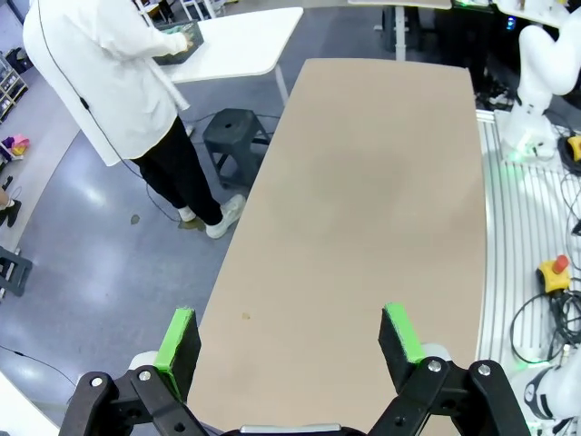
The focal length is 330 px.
farther object (point (84, 68) | the dark stool located at (231, 136))	The dark stool located at (231, 136).
range to point (422, 50)	8 ft.
farther from viewpoint point (81, 225) vs point (241, 401)	Point (81, 225).
spatial distance the dark stool located at (231, 136) to point (422, 50)	6 ft.
depth at point (251, 98)	8 ft.
depth reading for point (136, 140)	4 ft.
3D distance between point (136, 140) and point (96, 207)	5 ft.
Euclidean distance point (81, 225) to point (251, 98)	6 ft.
